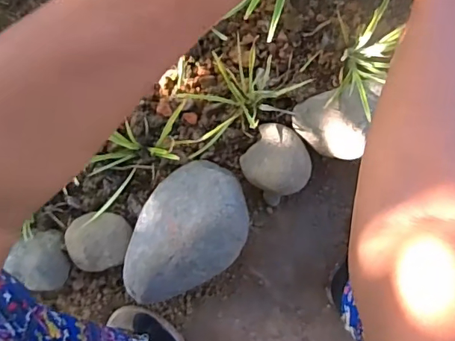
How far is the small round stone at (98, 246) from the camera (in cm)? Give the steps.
Opposite edges: (64, 237), (130, 237)
True size: about 8.8 cm
Size in pixels = 130 - 64 = 66 px
Focal length: about 480 px
Distance = focal length * true size / size in pixels = 480 * 8.8 / 66 = 64.0 cm
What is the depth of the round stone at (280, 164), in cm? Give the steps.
Opposite edges: (249, 147), (307, 184)
True size: about 8.3 cm
Size in pixels = sqrt((307 - 249)^2 + (184 - 147)^2) = 69 px
Distance = focal length * true size / size in pixels = 480 * 8.3 / 69 = 57.7 cm
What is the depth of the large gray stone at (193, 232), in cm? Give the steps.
Opposite edges: (186, 164), (185, 293)
True size: about 15.9 cm
Size in pixels = sqrt((186 - 185)^2 + (293 - 164)^2) = 129 px
Distance = focal length * true size / size in pixels = 480 * 15.9 / 129 = 59.2 cm
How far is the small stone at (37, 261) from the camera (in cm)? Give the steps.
Opposite edges: (4, 265), (70, 265)
True size: about 8.7 cm
Size in pixels = 70 - 4 = 66 px
Distance = focal length * true size / size in pixels = 480 * 8.7 / 66 = 63.3 cm
